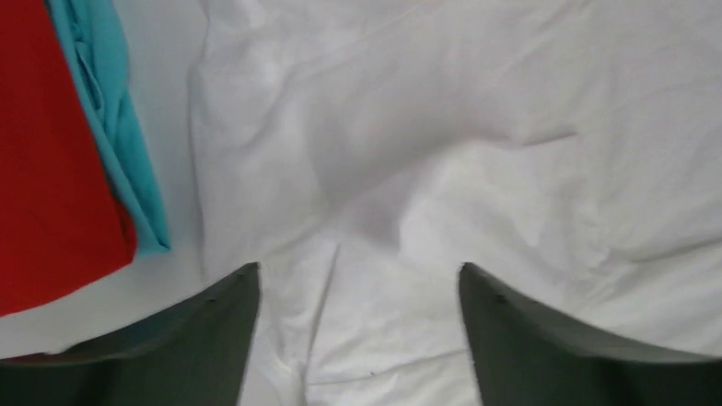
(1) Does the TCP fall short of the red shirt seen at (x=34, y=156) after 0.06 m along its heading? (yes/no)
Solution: Yes.
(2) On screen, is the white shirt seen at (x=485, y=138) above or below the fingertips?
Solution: Above.
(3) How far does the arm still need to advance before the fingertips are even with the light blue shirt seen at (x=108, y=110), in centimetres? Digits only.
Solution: 13.4
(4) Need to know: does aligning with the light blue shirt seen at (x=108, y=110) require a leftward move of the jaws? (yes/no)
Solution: Yes.
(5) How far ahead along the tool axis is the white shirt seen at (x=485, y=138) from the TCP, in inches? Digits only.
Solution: 4.2
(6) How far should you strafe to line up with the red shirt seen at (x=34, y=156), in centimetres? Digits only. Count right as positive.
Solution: -18.9
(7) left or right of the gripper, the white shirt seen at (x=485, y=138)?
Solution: right
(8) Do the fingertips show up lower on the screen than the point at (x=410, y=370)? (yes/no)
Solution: No.
